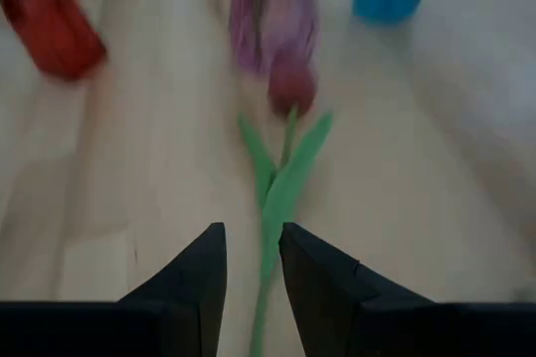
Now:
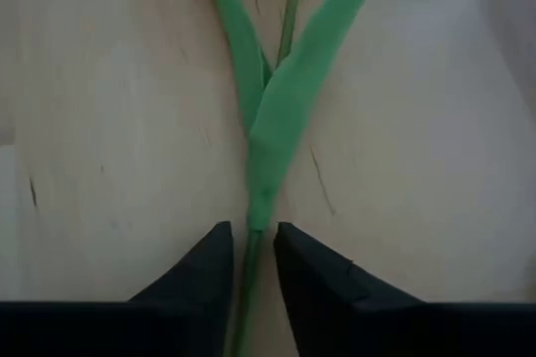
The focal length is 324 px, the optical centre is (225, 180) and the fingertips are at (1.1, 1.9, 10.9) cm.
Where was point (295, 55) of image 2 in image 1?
[291, 163]
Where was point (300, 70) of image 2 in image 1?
[293, 170]
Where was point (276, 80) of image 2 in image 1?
[278, 178]
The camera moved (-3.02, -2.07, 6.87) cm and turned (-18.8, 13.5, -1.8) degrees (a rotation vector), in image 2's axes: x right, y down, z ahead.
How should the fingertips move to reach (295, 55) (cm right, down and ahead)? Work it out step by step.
Same point in image 1: (291, 163)
Lens distortion: small
With the camera's turn undone = (291, 163) rotated by (18.8, -13.5, 1.8) degrees = (217, 53)
Parallax in x = 217 - 295 = -78 px
Pixels from centre = 217 - 225 = -8 px
Depth = (focal length * move right - pixels from centre * move ahead) / parallax = (324 * (-3.02) - (-8) * 6.87) / (-78) = (-978.48 - (-54.96)) / (-78) = -923.52 / (-78) = 11.8 cm
Right of the camera = (x - centre x) * depth / focal length = (295 - 225) * 11.8 / 324 = 2.5 cm
Down from the camera = (y - centre y) * depth / focal length = (55 - 180) * 11.8 / 324 = -4.6 cm
From the fingertips = (right, down, depth) - fingertips = (2.5, -4.6, 11.8) - (1.1, 1.9, 10.9) = (1.4, -6.5, 0.9) cm
Between the fingers? no
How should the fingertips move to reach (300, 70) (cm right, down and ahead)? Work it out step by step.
Same point in image 1: (293, 170)
Lens distortion: small
With the camera's turn undone = (293, 170) rotated by (18.8, -13.5, 1.8) degrees = (219, 61)
Parallax in x = 219 - 300 = -81 px
Pixels from centre = 219 - 225 = -6 px
Depth = (focal length * move right - pixels from centre * move ahead) / parallax = (324 * (-3.02) - (-6) * 6.87) / (-81) = (-978.48 - (-41.22)) / (-81) = -937.26 / (-81) = 11.6 cm
Right of the camera = (x - centre x) * depth / focal length = (300 - 225) * 11.6 / 324 = 2.7 cm
Down from the camera = (y - centre y) * depth / focal length = (70 - 180) * 11.6 / 324 = -3.9 cm
From the fingertips = (right, down, depth) - fingertips = (2.7, -3.9, 11.6) - (1.1, 1.9, 10.9) = (1.6, -5.8, 0.7) cm
Between the fingers? no
